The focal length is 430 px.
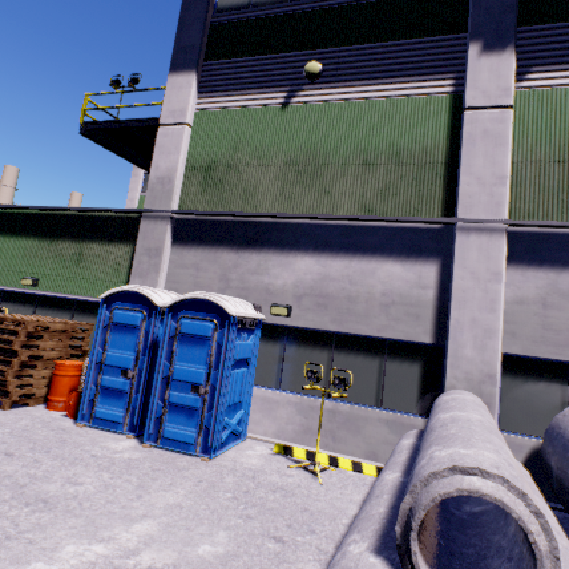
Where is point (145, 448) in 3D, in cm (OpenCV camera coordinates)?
(-255, 300, 821)

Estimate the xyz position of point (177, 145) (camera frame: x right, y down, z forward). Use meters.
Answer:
(-2.88, -3.81, 11.46)

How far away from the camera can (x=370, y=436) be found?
890 cm

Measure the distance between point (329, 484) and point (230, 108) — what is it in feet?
30.4

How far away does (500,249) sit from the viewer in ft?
26.9

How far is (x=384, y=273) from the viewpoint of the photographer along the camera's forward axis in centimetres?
919

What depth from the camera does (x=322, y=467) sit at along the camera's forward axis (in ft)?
27.2

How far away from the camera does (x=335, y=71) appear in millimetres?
10242

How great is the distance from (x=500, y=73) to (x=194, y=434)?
9528 mm

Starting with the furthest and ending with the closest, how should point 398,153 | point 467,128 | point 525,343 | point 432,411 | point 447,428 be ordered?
point 398,153 > point 467,128 > point 525,343 > point 432,411 > point 447,428

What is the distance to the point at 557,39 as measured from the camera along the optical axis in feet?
27.7

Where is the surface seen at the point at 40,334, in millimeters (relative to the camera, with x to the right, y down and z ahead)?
(-5621, 1112, 10206)

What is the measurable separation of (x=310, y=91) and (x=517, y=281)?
6.62 m

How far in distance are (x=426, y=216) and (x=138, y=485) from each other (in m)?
7.26

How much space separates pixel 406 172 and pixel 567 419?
5615 mm

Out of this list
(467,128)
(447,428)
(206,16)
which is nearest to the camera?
(447,428)

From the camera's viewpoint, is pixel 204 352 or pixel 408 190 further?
pixel 408 190

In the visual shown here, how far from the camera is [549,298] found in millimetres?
7970

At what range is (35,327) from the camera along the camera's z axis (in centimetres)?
1053

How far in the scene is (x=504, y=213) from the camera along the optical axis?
8241 millimetres

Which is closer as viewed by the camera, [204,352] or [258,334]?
[204,352]

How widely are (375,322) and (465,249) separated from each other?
2.40m
